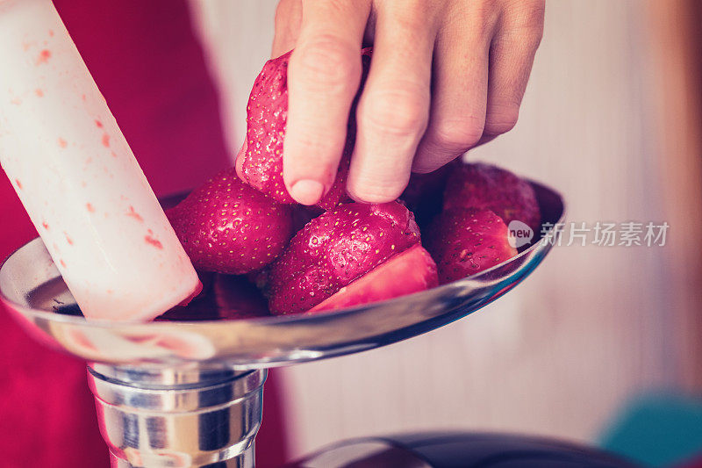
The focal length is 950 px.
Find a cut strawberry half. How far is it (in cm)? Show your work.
Pixel: (386, 281)
Endpoints: (309, 312), (433, 262)
Size in the image = √((433 − 309)² + (312 − 262)²) = 134 px
True size ≈ 3.4 cm
Depth = focal length × true size ÷ size in the image = 950 × 3.4 ÷ 134 = 24.1 cm
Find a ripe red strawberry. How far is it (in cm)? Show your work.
Pixel: (274, 135)
Endpoints: (270, 61), (293, 202)
Size in the image = √((293 − 270)² + (202 − 61)²) = 143 px
True size ≈ 3.9 cm
Depth = focal length × true size ÷ size in the image = 950 × 3.9 ÷ 143 = 25.9 cm
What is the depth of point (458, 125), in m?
0.257
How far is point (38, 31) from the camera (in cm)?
23.9
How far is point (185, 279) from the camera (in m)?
0.258
